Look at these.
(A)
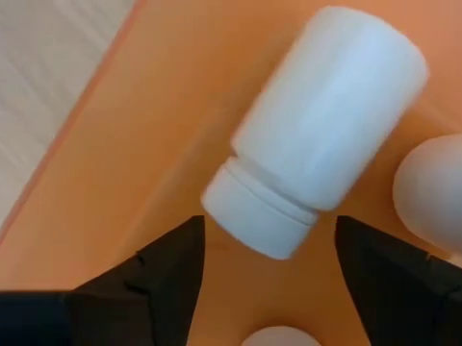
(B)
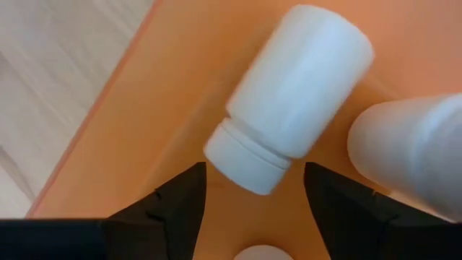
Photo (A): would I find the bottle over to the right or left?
right
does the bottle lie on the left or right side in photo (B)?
right
